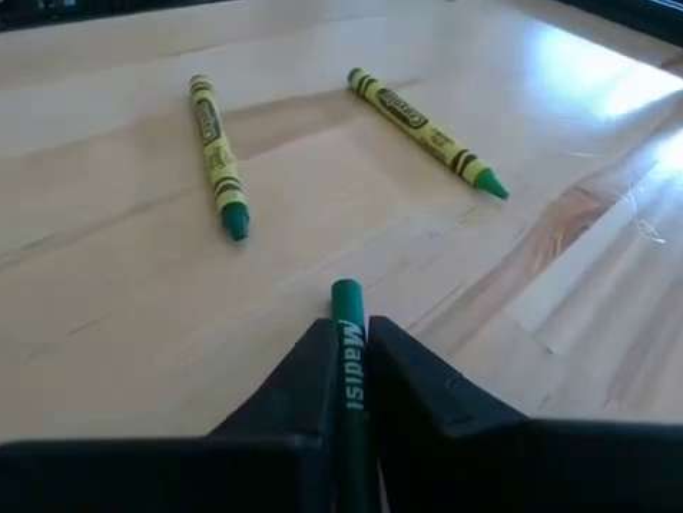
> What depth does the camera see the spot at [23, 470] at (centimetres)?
3.4 centimetres.
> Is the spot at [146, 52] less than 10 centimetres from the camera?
Nope.
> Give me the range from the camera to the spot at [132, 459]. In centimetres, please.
3.4 centimetres.
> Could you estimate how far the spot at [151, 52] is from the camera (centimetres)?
22.9 centimetres.
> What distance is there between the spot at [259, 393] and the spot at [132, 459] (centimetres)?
3.6 centimetres.
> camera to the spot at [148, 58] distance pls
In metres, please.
0.225 metres.
